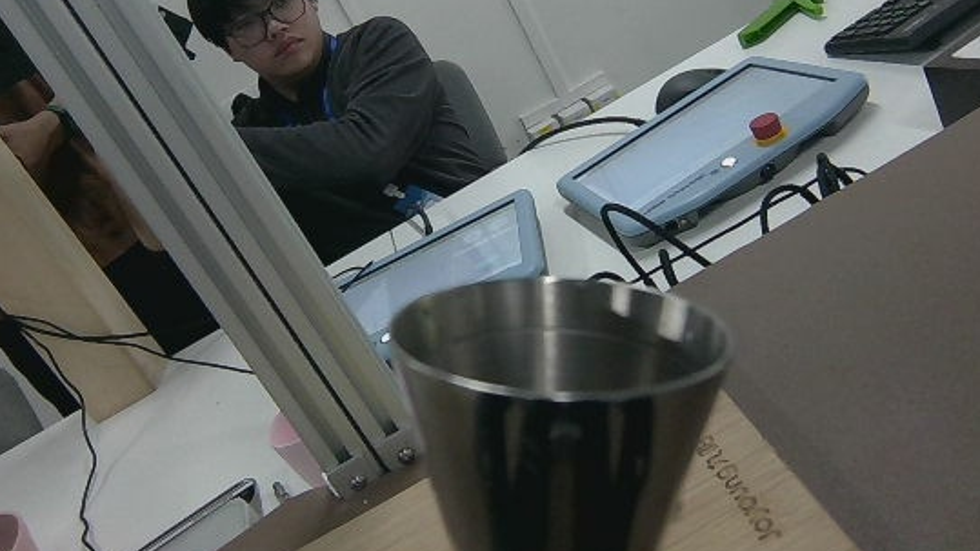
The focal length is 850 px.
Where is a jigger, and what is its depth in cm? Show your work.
Position in the image: (560, 395)
Endpoints: (422, 441), (695, 441)
Apparent size = 695 - 422 = 273 px
Physical size ≈ 4.5 cm
Distance from the camera = focal length · physical size / apparent size = 850 · 4.5 / 273 = 14.0 cm
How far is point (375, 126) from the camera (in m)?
1.313
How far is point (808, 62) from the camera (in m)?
1.018
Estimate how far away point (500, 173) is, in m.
1.199
